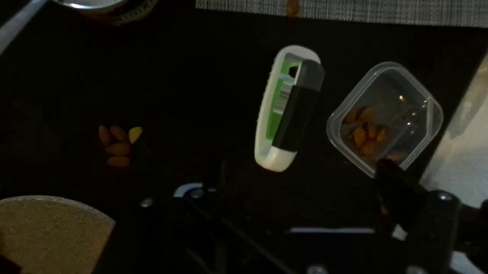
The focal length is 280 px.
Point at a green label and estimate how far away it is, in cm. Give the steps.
Location: (285, 79)
Opposite edges: (268, 139), (293, 55)
Size in pixels = √((293 − 268)² + (139 − 55)²) = 88 px
Actual size ≈ 7.0 cm
Distance from the camera = focal length × actual size ÷ size in pixels = 280 × 7.0 ÷ 88 = 22.3 cm
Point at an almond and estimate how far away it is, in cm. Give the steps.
Location: (119, 148)
Opposite edges: (105, 148), (130, 148)
Size in pixels = 130 − 105 = 25 px
Actual size ≈ 2.1 cm
Distance from the camera = focal length × actual size ÷ size in pixels = 280 × 2.1 ÷ 25 = 23.5 cm
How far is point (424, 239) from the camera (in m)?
0.081
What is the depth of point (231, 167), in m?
0.267
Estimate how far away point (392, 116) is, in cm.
27.8
